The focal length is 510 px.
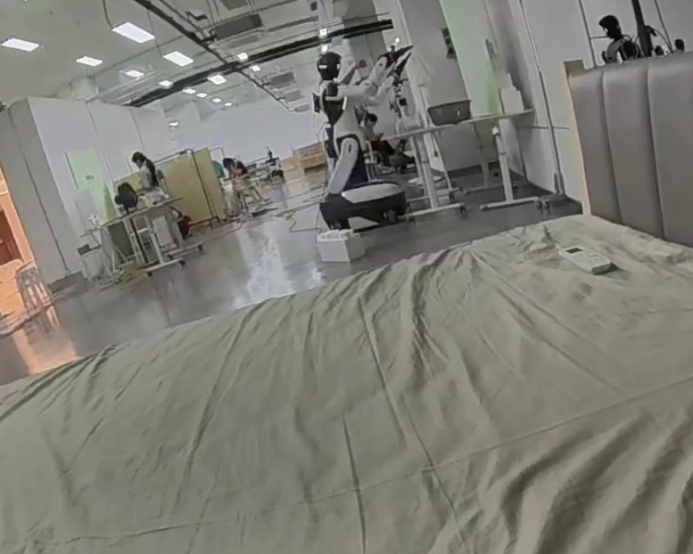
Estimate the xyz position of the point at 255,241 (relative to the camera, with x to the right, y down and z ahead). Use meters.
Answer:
(-0.984, -0.399, 5.486)

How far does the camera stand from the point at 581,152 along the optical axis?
1.129 metres

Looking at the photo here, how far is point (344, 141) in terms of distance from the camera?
13.651 feet

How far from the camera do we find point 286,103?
7.407 meters

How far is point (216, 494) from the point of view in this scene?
0.494 metres

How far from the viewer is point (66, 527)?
486mm

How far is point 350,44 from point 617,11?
383.0cm

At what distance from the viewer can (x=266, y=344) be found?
0.901 meters

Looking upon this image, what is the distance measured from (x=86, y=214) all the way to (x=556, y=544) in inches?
309.17

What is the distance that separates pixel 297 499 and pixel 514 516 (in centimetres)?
21.0

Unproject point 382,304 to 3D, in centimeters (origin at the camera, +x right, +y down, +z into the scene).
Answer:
(6.6, 4.9, 93.2)

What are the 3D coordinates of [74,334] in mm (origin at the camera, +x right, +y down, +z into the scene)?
(-2428, 433, 4084)

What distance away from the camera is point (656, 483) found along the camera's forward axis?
34.6 cm

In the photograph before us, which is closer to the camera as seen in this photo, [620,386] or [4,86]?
[620,386]

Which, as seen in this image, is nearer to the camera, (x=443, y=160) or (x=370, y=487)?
(x=370, y=487)

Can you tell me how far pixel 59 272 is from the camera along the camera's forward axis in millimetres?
6697

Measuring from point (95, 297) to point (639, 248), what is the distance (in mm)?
5736

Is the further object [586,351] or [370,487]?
[586,351]

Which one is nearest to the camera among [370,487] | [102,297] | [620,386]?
[370,487]

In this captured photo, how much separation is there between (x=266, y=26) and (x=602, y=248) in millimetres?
7847

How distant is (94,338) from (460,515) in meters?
3.970

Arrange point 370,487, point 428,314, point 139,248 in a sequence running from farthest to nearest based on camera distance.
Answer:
point 139,248
point 428,314
point 370,487

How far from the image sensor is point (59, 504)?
1.760 ft
